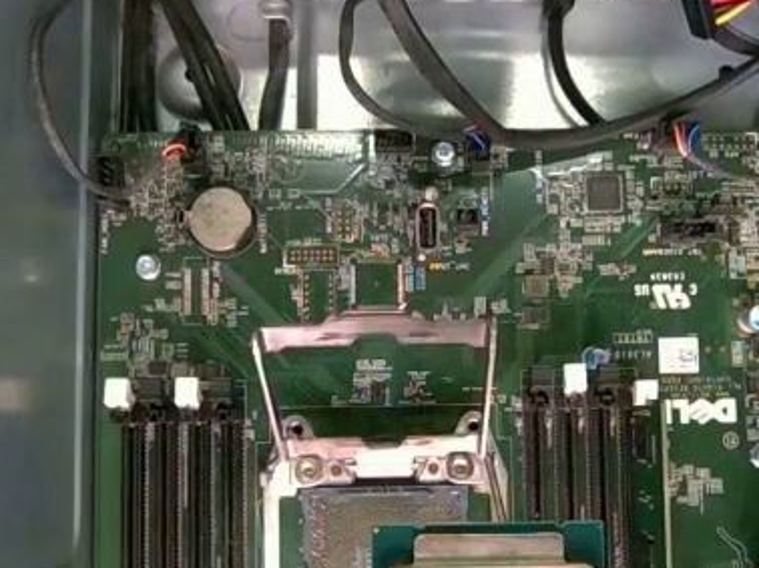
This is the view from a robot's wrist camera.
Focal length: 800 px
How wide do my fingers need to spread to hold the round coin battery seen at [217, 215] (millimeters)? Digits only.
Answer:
21
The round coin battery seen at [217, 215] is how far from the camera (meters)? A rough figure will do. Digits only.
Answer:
0.25
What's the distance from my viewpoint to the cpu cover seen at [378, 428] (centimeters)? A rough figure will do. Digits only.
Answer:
25
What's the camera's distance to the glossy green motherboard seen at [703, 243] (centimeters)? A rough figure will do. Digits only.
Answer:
26
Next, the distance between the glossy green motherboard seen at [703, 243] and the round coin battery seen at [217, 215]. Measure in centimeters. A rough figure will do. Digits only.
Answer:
16
